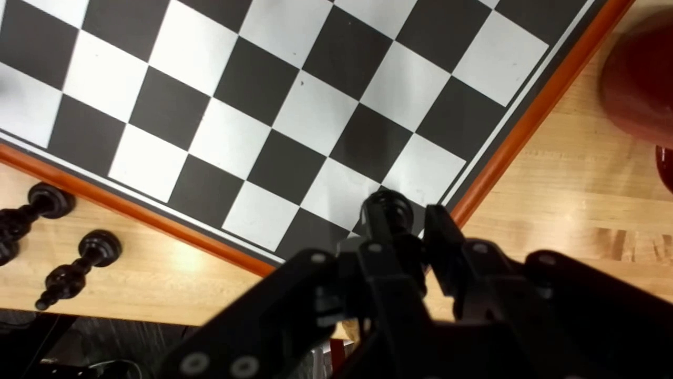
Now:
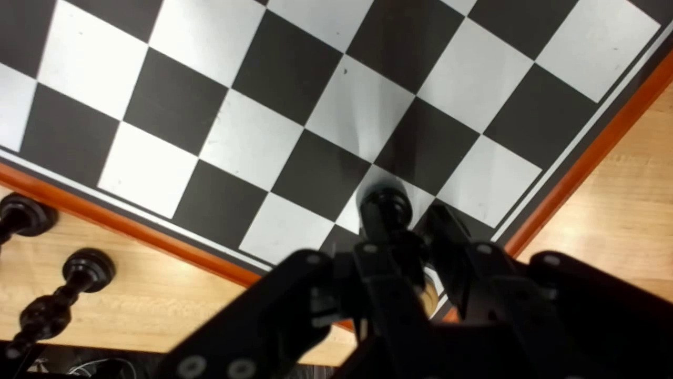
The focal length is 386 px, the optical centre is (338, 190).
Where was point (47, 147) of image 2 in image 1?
[68, 145]
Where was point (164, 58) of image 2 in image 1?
[161, 74]
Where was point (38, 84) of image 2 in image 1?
[63, 94]
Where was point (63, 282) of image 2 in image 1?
[79, 257]
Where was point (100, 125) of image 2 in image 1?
[110, 127]
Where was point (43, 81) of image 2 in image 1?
[67, 92]
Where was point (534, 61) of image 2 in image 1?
[451, 74]
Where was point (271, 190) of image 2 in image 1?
[247, 179]
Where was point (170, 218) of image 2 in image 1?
[166, 202]
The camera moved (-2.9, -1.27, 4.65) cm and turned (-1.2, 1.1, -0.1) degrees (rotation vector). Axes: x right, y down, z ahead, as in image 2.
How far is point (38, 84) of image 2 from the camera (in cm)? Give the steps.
In image 1: (63, 94)
Lens distortion: small
Without the rotation = (63, 94) rotated by (1.2, -1.1, 0.1) degrees = (50, 83)
Disparity in x = 50 - 38 = 12 px
Pixels from centre = 50 - 338 = -288 px
Depth = (focal length * move right - pixels from centre * move ahead) / disparity = (386 * (-2.9) - (-288) * 4.65) / 12 = (-1119.4 - (-1339.2)) / 12 = 219.8 / 12 = 18.3 cm
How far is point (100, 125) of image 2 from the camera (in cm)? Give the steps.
In image 1: (110, 127)
Lens distortion: small
Without the rotation = (110, 127) rotated by (1.2, -1.1, 0.1) degrees = (99, 117)
Disparity in y = 117 - 125 = -8 px, too small to triangulate
Depth ~ 19.0 cm
